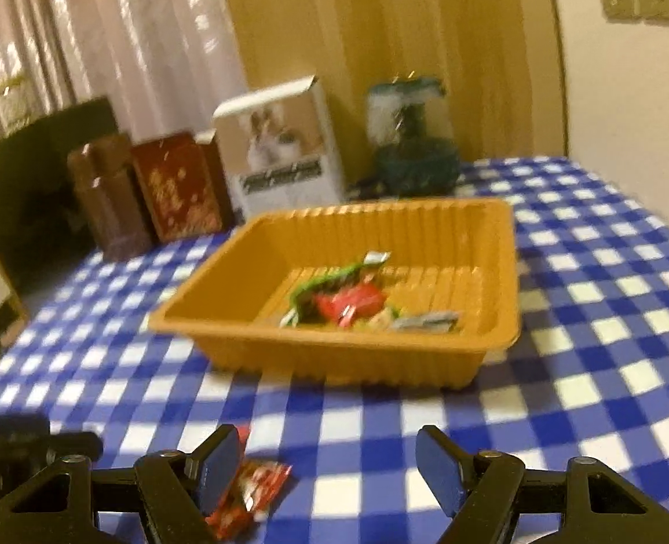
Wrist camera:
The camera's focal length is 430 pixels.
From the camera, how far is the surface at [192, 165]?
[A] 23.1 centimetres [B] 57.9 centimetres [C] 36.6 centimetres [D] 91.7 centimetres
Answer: [B]
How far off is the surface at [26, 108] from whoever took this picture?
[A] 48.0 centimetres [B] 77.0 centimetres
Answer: [B]
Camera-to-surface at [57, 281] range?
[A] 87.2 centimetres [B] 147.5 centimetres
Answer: [A]
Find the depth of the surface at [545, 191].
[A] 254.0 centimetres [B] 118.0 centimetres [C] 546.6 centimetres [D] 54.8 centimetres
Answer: [D]
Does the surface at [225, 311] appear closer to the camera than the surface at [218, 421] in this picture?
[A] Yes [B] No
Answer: [B]
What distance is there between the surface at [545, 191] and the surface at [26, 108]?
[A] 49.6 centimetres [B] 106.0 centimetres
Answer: [B]
